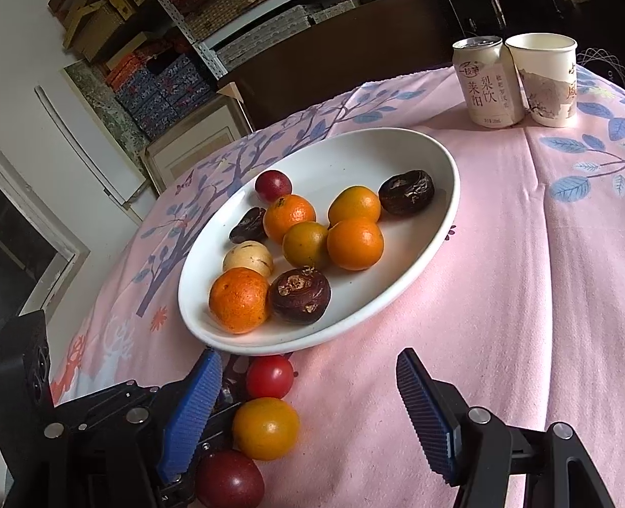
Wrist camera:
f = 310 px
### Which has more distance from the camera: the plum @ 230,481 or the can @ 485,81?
The can

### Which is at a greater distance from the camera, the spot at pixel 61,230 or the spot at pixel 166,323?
The spot at pixel 61,230

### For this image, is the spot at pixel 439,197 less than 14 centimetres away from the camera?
Nope

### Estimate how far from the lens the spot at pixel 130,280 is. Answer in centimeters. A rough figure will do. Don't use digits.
Forty-three centimetres

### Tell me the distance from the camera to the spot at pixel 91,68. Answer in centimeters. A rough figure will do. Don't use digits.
One hundred nine centimetres

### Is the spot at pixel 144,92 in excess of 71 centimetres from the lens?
Yep

